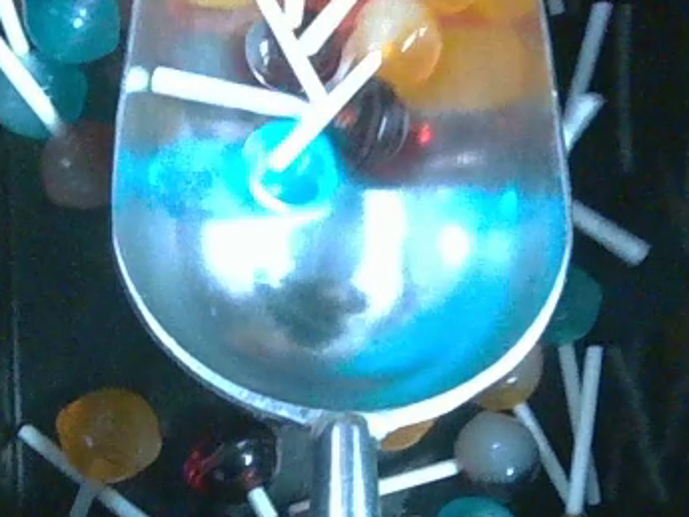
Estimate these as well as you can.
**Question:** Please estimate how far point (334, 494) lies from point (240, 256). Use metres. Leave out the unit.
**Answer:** 0.040

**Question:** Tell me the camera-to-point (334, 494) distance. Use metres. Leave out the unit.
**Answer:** 0.079

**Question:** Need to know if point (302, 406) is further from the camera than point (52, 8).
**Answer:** no

